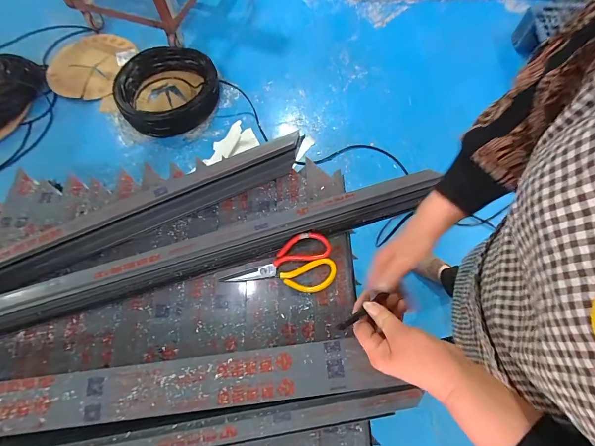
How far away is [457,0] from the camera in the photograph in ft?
5.44

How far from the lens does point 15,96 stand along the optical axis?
1.38 m

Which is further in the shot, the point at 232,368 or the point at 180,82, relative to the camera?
the point at 180,82

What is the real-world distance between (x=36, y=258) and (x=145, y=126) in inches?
36.46

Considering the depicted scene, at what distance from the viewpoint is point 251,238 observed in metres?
0.53

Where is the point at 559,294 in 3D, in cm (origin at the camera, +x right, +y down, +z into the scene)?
(17.4, 4.7, 19.8)

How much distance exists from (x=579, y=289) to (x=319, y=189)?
46.8cm

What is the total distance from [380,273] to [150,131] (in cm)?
132.1

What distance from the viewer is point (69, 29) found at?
1.55 m

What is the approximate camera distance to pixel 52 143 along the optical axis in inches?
50.09

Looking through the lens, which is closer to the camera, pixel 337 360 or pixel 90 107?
pixel 337 360

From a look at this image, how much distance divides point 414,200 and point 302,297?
28.1cm

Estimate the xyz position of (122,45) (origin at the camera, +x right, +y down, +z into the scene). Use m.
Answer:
(-0.928, -0.944, 1.582)

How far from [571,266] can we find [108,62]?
199.8 cm

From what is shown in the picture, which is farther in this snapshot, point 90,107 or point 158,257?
point 90,107

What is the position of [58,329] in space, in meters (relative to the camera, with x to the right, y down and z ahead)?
(-0.424, 0.188, 0.529)

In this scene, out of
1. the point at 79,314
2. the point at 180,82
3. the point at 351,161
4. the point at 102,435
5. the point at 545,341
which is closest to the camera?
the point at 545,341

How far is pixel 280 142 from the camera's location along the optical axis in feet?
1.92

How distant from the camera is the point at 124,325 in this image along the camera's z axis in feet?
1.74

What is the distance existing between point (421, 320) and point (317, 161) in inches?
30.13

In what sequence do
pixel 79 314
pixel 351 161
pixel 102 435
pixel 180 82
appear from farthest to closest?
1. pixel 180 82
2. pixel 351 161
3. pixel 79 314
4. pixel 102 435

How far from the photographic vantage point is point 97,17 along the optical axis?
5.022 ft

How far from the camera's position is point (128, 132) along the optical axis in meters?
1.38
